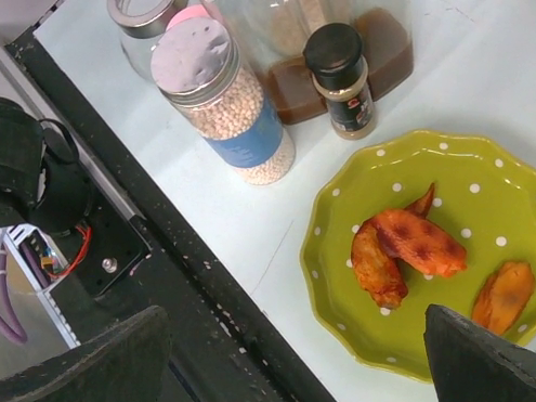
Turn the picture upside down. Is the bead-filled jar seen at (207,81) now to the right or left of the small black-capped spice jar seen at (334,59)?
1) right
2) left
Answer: 1)
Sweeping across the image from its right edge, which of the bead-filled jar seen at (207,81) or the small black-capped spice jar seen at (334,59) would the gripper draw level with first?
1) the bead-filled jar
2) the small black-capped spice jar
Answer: 2)
